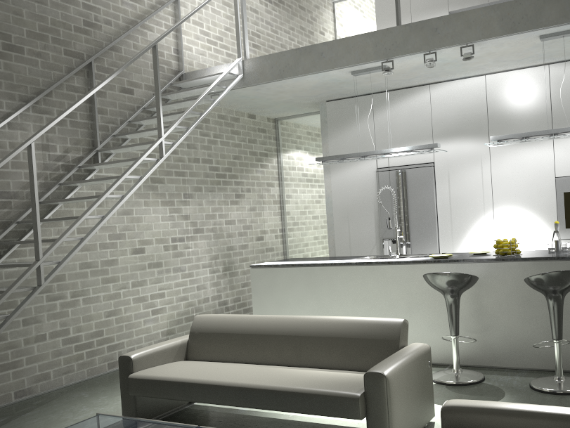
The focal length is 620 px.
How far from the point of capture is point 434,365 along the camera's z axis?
5.72m

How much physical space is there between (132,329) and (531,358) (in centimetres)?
403

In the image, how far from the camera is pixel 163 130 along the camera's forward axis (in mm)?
5972

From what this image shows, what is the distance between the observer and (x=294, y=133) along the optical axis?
9351 millimetres

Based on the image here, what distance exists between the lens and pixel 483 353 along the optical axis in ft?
18.0

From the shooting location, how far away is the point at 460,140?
7.44 m

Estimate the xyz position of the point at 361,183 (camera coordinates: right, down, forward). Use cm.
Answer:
(100, -39, 811)

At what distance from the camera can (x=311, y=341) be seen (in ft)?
14.5

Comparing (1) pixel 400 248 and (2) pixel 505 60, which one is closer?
(2) pixel 505 60

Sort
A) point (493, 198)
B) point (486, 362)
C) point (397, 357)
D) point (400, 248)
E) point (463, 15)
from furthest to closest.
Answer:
point (400, 248), point (493, 198), point (463, 15), point (486, 362), point (397, 357)

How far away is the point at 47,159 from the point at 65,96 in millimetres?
678

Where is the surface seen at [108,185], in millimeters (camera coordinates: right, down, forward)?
(-1834, -291, 6562)

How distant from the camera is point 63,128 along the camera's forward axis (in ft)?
20.1

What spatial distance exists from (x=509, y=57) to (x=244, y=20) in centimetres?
296

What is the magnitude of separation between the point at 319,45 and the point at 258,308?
2894 mm

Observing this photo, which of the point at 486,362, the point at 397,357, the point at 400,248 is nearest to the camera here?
the point at 397,357

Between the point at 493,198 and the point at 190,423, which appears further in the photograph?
the point at 493,198

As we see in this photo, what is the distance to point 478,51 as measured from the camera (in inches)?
246

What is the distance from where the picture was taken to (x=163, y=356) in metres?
4.74

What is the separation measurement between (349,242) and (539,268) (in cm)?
326

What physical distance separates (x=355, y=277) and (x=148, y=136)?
287 cm

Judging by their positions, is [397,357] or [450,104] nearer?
[397,357]

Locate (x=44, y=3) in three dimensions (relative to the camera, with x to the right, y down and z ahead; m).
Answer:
(-2.27, -1.99, 6.04)
